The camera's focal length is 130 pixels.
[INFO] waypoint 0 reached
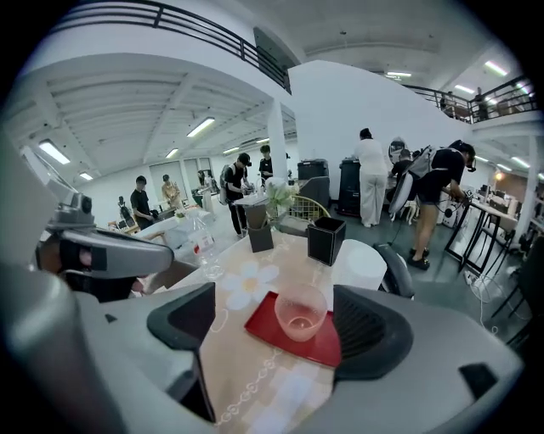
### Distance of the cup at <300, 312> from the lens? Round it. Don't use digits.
twenty-two centimetres

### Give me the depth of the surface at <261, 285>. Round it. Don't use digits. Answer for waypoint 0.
thirty-two centimetres

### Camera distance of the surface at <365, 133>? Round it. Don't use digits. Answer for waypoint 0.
one hundred forty-five centimetres

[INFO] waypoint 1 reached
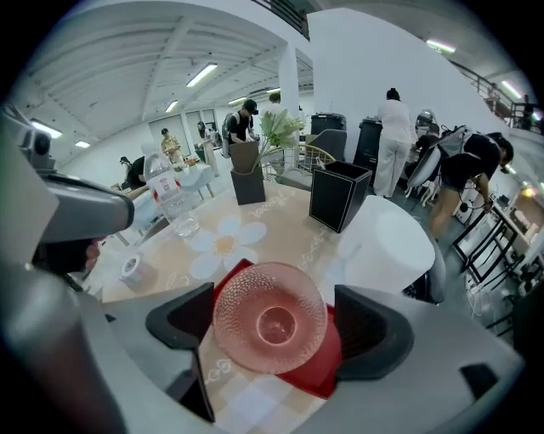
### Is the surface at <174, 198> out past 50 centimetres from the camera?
no

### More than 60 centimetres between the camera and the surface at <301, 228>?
no

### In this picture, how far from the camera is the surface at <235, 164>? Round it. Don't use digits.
thirty-four centimetres

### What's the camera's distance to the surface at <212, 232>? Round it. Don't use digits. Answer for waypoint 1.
twenty-eight centimetres

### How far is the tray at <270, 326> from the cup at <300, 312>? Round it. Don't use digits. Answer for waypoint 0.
seven centimetres

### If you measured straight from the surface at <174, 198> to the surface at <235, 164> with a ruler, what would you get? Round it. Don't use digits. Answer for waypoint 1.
nineteen centimetres

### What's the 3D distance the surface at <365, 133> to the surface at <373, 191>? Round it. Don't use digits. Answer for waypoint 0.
eighty-nine centimetres

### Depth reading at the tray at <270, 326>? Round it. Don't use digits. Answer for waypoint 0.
twenty-one centimetres

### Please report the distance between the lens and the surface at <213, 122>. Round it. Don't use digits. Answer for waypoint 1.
three hundred sixty-one centimetres

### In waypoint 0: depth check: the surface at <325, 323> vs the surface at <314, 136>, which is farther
the surface at <314, 136>

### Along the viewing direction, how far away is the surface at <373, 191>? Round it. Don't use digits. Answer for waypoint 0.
one hundred fifty-eight centimetres

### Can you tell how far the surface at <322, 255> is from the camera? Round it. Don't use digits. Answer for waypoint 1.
twenty-one centimetres

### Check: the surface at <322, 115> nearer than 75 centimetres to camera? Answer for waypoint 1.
no

